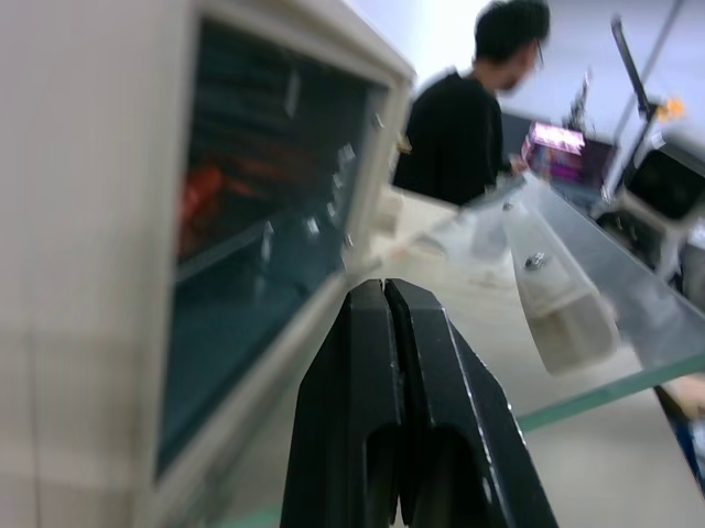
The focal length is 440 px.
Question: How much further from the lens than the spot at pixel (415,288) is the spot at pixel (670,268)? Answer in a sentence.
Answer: Behind the spot at pixel (415,288), at a greater camera distance, sits the spot at pixel (670,268), by 17.9 centimeters.

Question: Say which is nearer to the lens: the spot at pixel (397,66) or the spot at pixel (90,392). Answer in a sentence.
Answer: For the spot at pixel (397,66) versus the spot at pixel (90,392), closer to the camera is the spot at pixel (90,392).

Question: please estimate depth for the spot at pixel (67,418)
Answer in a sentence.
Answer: The camera is separated from the spot at pixel (67,418) by 10.5 centimeters.

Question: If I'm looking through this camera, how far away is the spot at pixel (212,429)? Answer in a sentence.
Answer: The range from the camera to the spot at pixel (212,429) is 17.8 centimeters.

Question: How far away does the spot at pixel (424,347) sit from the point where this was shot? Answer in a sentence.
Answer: The spot at pixel (424,347) has a depth from the camera of 6.7 centimeters.

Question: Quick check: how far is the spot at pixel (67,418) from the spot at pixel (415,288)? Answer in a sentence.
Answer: The vector from the spot at pixel (67,418) to the spot at pixel (415,288) has a length of 9.1 centimeters.

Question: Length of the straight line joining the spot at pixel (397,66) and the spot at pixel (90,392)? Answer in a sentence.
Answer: Measured in 3D, the distance from the spot at pixel (397,66) to the spot at pixel (90,392) is 26.5 centimeters.

